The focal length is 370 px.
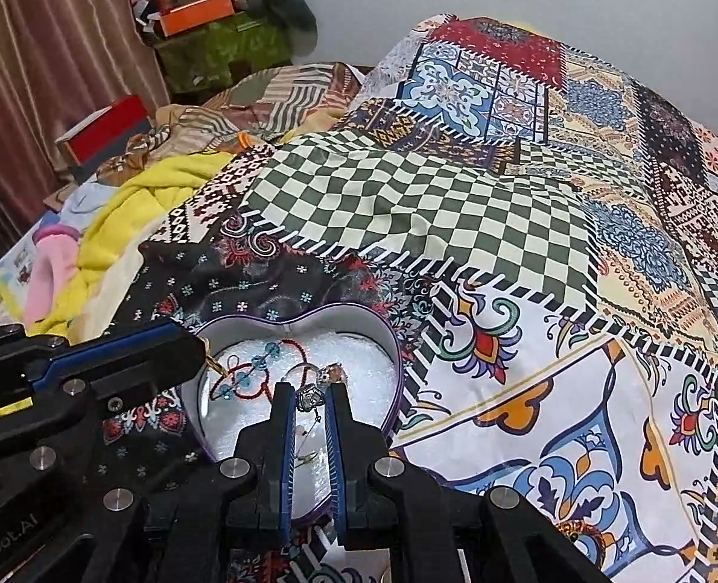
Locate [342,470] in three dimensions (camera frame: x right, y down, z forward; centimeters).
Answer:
(-0.3, 4.0, 7.8)

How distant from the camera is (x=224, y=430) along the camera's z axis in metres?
0.145

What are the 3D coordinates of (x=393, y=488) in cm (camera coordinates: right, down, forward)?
(0.9, 4.1, 7.1)

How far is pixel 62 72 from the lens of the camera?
994 mm

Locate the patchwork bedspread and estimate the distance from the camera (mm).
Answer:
(527, 243), 207 mm

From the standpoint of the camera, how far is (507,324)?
6.89 inches

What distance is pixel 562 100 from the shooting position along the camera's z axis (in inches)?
18.53

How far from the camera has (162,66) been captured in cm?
129.1

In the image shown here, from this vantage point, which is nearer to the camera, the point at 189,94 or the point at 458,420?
the point at 458,420

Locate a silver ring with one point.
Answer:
(330,371)

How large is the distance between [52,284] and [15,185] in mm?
1126

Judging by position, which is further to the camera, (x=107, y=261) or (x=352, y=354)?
(x=107, y=261)

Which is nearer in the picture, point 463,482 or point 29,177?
point 463,482

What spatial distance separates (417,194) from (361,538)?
0.722 ft

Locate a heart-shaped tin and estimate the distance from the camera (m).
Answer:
(391,364), 0.162 m

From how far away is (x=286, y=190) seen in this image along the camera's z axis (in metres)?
0.260

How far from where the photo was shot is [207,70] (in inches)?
48.15

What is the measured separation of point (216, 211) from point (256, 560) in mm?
236

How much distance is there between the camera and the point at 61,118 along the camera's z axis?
1.091 metres

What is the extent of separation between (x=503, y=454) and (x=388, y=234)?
14.5 centimetres
